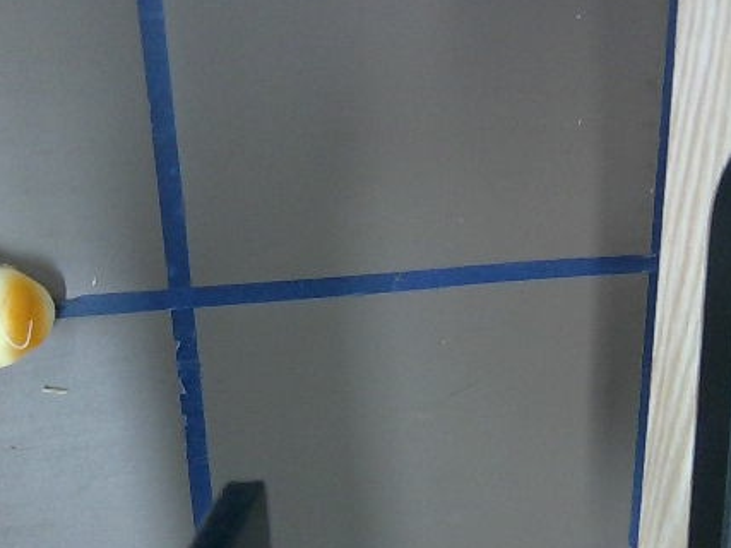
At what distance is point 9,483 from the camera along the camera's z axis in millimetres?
379

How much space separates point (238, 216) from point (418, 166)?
8.5 centimetres

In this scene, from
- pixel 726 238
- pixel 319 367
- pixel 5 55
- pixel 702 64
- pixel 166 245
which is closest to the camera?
pixel 726 238

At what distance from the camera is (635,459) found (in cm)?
43.6

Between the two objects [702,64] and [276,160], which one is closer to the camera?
[702,64]

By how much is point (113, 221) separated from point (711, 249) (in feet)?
0.901

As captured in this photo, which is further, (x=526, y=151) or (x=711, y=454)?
(x=526, y=151)

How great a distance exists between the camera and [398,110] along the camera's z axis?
1.199 ft

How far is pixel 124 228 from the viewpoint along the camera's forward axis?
359 mm

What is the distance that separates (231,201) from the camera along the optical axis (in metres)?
0.364

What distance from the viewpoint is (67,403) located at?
1.227 feet

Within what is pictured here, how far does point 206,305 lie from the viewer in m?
0.374

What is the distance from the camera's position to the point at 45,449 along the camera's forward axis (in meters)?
0.378

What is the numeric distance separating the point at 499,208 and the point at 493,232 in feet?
0.039

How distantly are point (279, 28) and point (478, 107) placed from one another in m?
0.094

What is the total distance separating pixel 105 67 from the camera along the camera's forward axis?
1.121ft

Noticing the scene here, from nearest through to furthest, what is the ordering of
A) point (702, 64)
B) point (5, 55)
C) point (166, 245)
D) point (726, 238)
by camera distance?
1. point (726, 238)
2. point (702, 64)
3. point (5, 55)
4. point (166, 245)

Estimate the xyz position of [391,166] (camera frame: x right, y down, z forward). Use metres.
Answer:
(0.012, -0.049, 0.371)

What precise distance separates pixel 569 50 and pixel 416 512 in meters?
0.246

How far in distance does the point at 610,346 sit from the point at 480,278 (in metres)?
0.085

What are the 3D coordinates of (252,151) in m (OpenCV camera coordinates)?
(-0.049, -0.053, 0.360)

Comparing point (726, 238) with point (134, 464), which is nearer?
point (726, 238)

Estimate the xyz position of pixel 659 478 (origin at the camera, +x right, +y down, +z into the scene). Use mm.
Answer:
(105, 73, 275)
